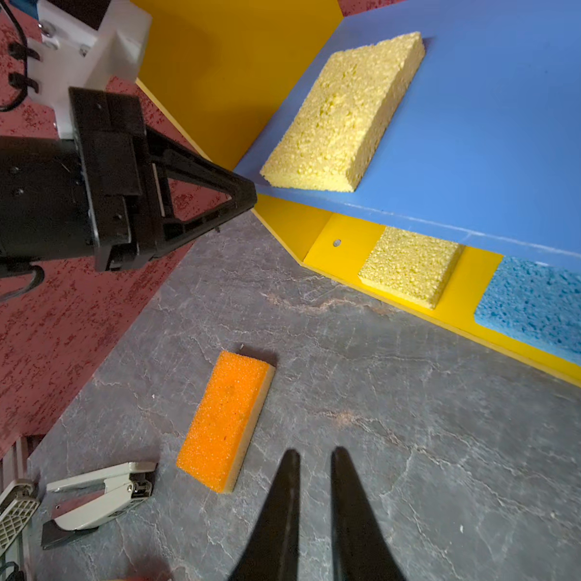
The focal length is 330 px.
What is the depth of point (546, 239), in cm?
12.9
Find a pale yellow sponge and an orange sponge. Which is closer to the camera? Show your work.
Pale yellow sponge: at (323, 152), depth ≈ 20.9 cm
Orange sponge: at (220, 432), depth ≈ 32.1 cm
Compare the depths: 20.9 < 32.1
Closer to the camera: pale yellow sponge
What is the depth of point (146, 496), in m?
0.35
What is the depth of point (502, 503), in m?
0.21
